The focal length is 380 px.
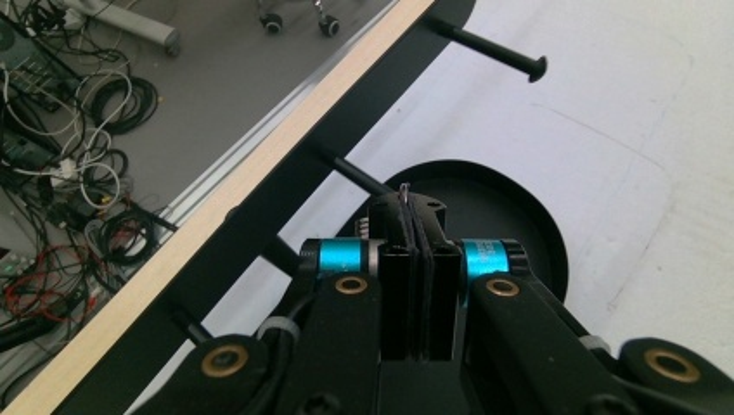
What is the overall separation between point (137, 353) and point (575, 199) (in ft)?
0.999

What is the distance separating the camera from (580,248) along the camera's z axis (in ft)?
0.930

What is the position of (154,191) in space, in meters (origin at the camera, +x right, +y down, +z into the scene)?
(-0.680, -0.053, 1.198)

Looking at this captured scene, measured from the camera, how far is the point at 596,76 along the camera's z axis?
13.33 inches

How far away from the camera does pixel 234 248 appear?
0.374 feet

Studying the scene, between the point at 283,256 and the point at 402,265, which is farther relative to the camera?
the point at 283,256

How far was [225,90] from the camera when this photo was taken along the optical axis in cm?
130.7

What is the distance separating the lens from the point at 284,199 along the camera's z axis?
12.1 cm

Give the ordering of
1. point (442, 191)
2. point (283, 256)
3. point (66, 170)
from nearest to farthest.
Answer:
1. point (283, 256)
2. point (442, 191)
3. point (66, 170)

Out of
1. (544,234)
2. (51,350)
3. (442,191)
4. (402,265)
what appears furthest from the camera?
(51,350)

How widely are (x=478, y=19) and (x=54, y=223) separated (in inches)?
56.87

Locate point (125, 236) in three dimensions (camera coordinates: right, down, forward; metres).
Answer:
(-0.758, 0.089, 1.171)

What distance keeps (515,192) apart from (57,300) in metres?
1.384

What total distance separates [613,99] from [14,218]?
5.518ft

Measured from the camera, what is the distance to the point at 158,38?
1.342m

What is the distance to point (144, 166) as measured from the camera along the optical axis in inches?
48.66

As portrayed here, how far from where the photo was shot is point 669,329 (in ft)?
0.844

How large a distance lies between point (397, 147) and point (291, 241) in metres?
0.121

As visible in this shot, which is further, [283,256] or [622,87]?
[622,87]

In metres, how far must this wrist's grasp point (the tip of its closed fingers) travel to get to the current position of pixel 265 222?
0.042

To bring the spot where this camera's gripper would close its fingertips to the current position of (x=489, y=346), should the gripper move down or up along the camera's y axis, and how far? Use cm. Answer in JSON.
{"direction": "down", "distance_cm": 1.7}

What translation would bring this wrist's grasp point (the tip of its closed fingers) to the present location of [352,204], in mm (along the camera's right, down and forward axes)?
(-22, -10, 202)

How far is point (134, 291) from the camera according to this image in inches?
4.03

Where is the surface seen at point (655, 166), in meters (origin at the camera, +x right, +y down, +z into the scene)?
(0.233, -0.033, 0.302)

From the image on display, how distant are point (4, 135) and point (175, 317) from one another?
1.714 meters

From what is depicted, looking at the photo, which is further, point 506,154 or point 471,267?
point 506,154

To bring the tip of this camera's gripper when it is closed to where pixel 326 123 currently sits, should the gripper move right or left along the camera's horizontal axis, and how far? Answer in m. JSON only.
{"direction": "left", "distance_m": 0.022}
